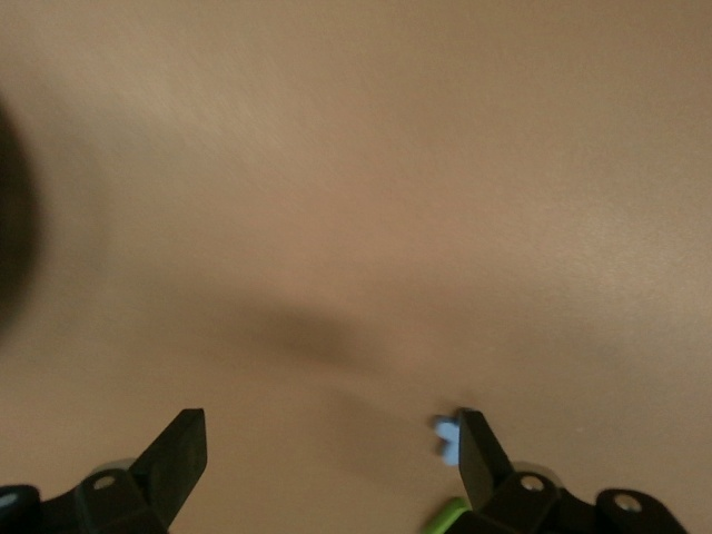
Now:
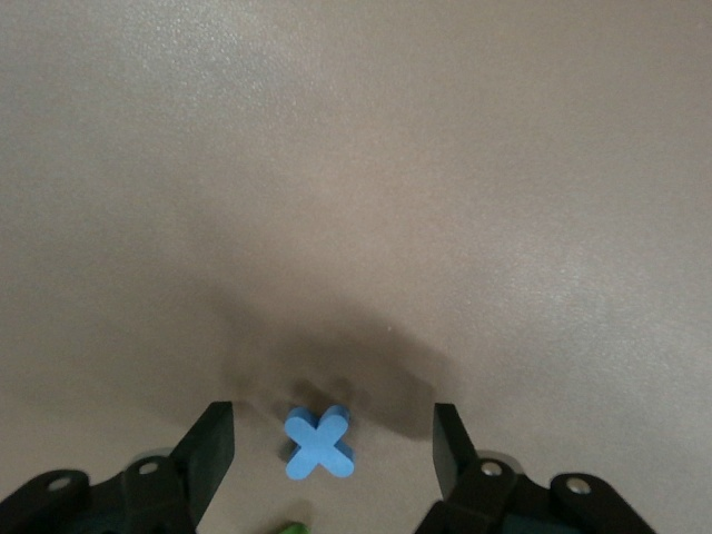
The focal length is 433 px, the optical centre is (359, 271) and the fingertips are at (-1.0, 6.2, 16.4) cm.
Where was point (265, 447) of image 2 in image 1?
[420, 447]
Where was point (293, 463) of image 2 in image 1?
[448, 455]
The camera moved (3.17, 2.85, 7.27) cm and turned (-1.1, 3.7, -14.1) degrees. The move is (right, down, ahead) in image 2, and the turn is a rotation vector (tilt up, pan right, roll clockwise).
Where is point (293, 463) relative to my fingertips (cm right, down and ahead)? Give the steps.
In image 1: (448, 455)
Lens distortion: small
Corrected for the turn = (448, 455) rotated by (1.1, -3.7, 14.1) degrees = (373, 456)
Disparity in x = 373 - 293 = 80 px
Pixels from centre = 373 - 359 = 14 px
Depth = (focal length * move right - pixels from centre * move ahead) / disparity = (433 * 3.17 - 14 * 7.27) / 80 = (1372.61 - 101.78) / 80 = 1270.83 / 80 = 15.9 cm
Right of the camera = (x - centre x) * depth / focal length = (293 - 359) * 15.9 / 433 = -2.4 cm
Down from the camera = (y - centre y) * depth / focal length = (463 - 271) * 15.9 / 433 = 7.1 cm
From the fingertips = (right, down, depth) - fingertips = (-2.4, 7.1, 15.9) - (-1.0, 6.2, 16.4) = (-1.4, 0.9, -0.5) cm
Between the fingers? yes
